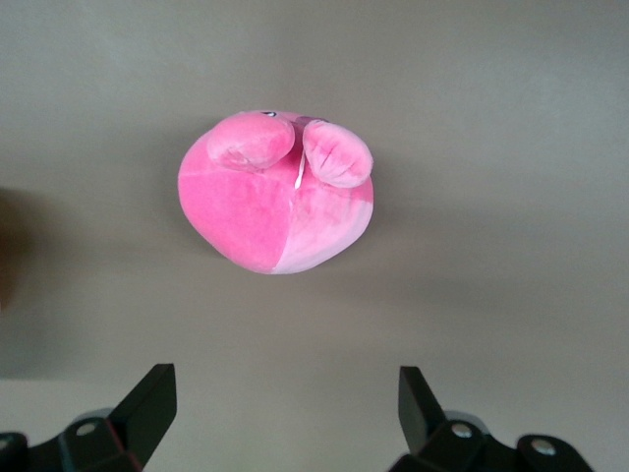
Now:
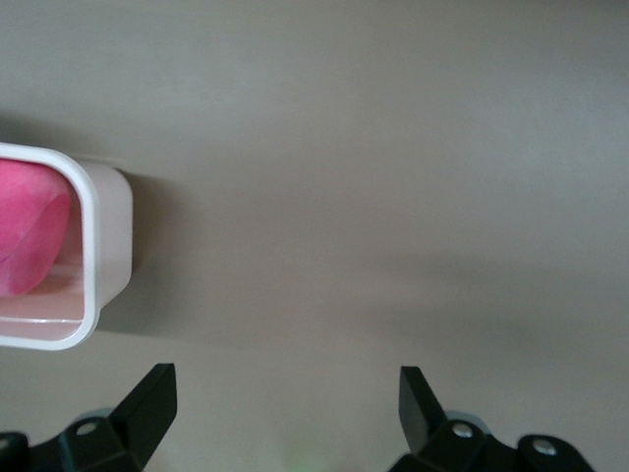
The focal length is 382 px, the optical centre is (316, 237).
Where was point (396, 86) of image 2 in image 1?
[322, 67]
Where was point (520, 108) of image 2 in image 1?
[475, 95]
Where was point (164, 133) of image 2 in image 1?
[21, 130]
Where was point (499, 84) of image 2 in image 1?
[450, 64]
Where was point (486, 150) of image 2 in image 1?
[434, 148]
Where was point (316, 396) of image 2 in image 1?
[248, 432]
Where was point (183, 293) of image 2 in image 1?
[74, 327]
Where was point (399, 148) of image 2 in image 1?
hidden
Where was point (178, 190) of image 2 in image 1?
[51, 204]
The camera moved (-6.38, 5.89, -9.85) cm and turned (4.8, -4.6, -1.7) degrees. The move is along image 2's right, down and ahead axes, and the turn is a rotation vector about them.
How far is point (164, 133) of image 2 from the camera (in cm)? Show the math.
In image 1: (21, 130)
Lens distortion: small
Without the rotation = (21, 130) rotated by (-4.8, 4.6, 1.7) degrees = (75, 161)
Disparity in x = 75 - 164 = -89 px
Pixels from centre = 75 - 316 = -241 px
Depth = (focal length * move right - pixels from centre * move ahead) / disparity = (382 * (-6.38) - (-241) * (-9.85)) / (-89) = (-2437.16 - 2373.85) / (-89) = -4811.01 / (-89) = 54.1 cm
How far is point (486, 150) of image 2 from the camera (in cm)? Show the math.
In image 1: (434, 148)
Lens distortion: small
Without the rotation = (434, 148) rotated by (-4.8, 4.6, 1.7) degrees = (469, 183)
Disparity in y = 183 - 150 = 33 px
Pixels from centre = 183 - 237 = -54 px
Depth = (focal length * move down - pixels from centre * move ahead) / disparity = (382 * 5.89 - (-54) * (-9.85)) / 33 = (2249.98 - 531.9) / 33 = 1718.08 / 33 = 52.1 cm
